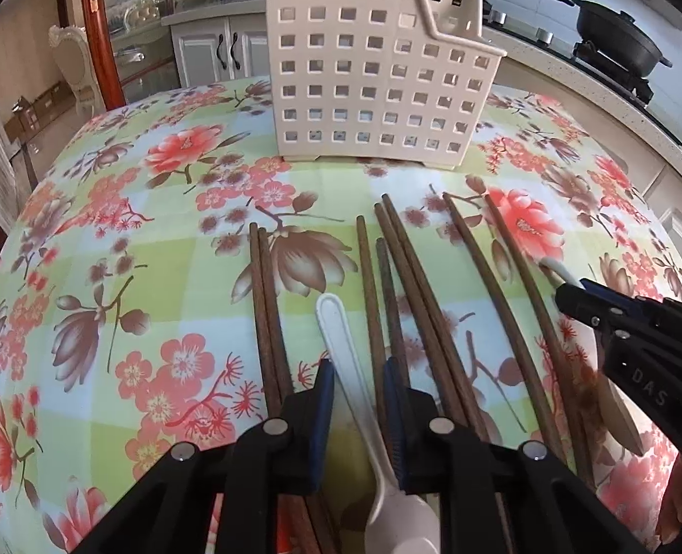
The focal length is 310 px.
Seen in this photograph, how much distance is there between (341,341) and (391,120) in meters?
0.151

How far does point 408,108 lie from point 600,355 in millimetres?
200

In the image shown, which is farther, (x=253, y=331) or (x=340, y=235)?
(x=340, y=235)

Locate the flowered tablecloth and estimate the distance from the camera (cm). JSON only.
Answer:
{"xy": [161, 275], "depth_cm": 16.1}

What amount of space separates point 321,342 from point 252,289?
1.83 inches

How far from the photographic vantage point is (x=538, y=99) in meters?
0.378

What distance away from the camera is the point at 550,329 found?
0.482ft

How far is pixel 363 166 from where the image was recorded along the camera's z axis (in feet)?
0.723

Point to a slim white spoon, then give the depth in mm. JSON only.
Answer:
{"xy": [360, 405], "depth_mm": 127}

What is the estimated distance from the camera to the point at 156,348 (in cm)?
13.6

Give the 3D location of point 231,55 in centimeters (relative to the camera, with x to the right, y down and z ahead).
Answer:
(-34.7, -68.5, 72.4)

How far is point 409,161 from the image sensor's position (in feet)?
0.747

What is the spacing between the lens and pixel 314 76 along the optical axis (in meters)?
0.162

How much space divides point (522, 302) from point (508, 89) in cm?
42.2

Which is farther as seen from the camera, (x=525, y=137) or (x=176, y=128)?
(x=525, y=137)

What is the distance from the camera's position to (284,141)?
20.5 cm

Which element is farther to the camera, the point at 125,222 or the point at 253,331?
the point at 125,222

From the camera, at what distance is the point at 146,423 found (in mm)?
114

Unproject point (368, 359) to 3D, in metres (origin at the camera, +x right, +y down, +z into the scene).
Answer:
(0.013, 0.038, 0.139)

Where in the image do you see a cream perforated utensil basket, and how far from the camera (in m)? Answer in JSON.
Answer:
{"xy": [374, 65], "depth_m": 0.157}
